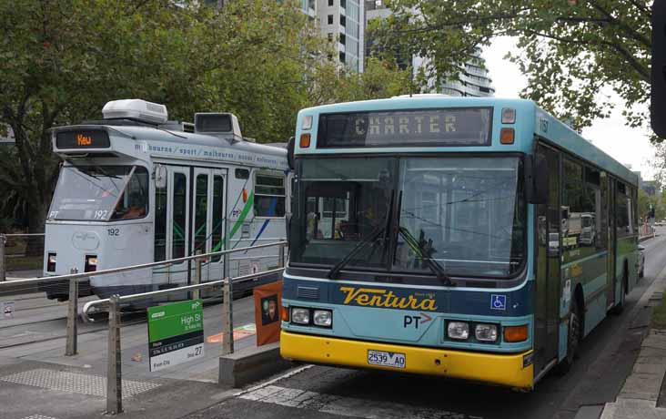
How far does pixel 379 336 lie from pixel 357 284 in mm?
532

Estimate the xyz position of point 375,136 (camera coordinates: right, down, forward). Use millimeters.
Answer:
(422, -730, 7105)

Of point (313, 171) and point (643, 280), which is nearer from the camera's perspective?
point (313, 171)

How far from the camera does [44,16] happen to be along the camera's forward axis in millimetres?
18422

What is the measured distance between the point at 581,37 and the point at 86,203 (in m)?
11.2

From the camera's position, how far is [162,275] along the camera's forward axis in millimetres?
12867

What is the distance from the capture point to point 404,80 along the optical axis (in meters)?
17.5

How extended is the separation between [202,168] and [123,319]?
10.9 feet

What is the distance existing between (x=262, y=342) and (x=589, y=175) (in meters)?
4.91

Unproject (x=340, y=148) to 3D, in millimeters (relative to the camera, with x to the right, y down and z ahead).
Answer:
(79, -616, 7254)

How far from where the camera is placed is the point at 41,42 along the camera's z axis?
18.4m

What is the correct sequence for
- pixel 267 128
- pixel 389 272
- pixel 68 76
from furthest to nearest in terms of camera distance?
pixel 267 128 > pixel 68 76 > pixel 389 272

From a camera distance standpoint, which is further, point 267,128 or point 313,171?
point 267,128

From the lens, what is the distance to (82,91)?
19.4 meters

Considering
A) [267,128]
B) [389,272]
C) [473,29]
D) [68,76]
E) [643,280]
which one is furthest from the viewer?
[267,128]

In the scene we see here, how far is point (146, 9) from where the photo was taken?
73.9 ft

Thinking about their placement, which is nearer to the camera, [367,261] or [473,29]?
[367,261]

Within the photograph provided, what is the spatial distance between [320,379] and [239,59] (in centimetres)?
1779

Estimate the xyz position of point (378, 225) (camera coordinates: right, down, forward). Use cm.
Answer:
(43, 15, 678)

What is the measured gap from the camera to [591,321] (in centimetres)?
995

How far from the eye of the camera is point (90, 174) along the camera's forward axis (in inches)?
494

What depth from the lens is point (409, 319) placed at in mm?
6605

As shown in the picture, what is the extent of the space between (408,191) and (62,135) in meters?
8.03
